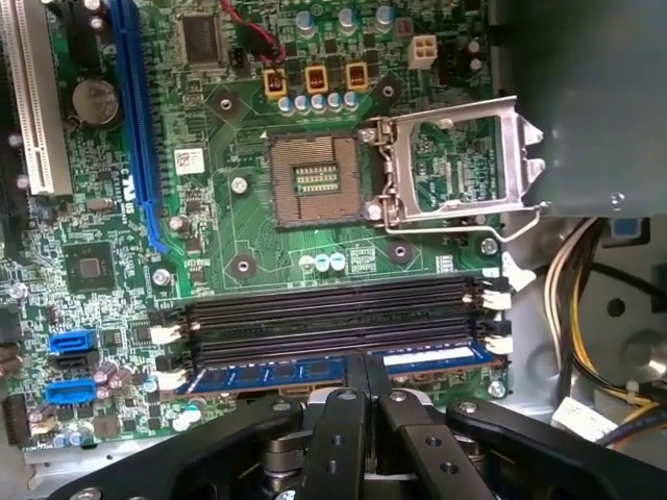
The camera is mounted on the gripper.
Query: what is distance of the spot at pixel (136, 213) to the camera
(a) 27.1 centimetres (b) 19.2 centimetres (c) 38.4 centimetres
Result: (b) 19.2 centimetres
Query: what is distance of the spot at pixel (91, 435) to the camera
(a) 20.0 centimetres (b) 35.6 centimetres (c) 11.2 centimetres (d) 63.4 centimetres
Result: (a) 20.0 centimetres
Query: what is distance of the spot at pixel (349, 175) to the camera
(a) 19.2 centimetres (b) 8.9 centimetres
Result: (a) 19.2 centimetres
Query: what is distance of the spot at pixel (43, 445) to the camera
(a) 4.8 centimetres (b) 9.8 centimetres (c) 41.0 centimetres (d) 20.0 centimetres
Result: (d) 20.0 centimetres
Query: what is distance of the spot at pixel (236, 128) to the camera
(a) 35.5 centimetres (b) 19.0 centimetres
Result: (b) 19.0 centimetres
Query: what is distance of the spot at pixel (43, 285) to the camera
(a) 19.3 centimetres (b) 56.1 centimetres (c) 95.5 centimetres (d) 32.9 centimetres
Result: (a) 19.3 centimetres
